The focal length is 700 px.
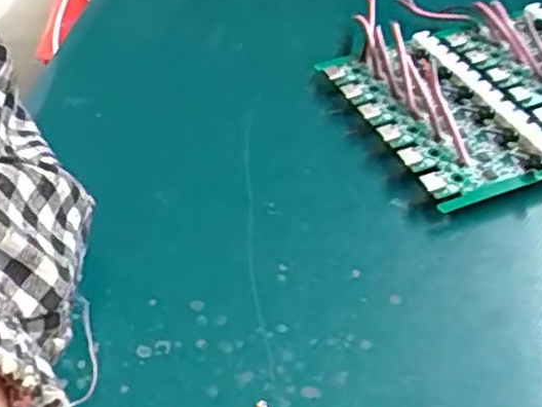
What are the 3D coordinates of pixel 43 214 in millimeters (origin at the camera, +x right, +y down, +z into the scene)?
(-66, 3, 201)

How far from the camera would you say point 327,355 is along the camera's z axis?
0.220 meters

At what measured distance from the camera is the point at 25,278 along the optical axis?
185 millimetres

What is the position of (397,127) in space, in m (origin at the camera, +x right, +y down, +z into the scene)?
(0.051, -0.030, 0.284)

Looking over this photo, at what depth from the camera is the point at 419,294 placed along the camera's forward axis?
23.7cm

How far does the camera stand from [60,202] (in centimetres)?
20.9

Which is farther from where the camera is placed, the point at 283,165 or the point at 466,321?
the point at 283,165

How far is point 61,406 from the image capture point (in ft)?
0.531

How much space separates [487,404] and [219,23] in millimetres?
245

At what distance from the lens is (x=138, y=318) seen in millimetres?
232

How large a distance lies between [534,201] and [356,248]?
0.072m

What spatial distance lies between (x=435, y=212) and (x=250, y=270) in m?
0.072

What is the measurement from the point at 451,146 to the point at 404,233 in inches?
1.77

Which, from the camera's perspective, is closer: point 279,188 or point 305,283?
point 305,283

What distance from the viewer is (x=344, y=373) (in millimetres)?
215

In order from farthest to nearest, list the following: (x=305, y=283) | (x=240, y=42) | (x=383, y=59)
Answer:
1. (x=240, y=42)
2. (x=383, y=59)
3. (x=305, y=283)

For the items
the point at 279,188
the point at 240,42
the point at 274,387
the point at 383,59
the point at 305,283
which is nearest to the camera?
the point at 274,387

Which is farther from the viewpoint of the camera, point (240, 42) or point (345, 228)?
point (240, 42)

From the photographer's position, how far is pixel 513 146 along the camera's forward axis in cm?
27.1

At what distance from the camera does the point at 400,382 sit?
211 millimetres

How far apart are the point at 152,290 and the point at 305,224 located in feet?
0.202

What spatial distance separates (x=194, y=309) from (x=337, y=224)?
6.4 cm

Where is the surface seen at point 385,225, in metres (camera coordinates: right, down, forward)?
(0.042, 0.008, 0.260)
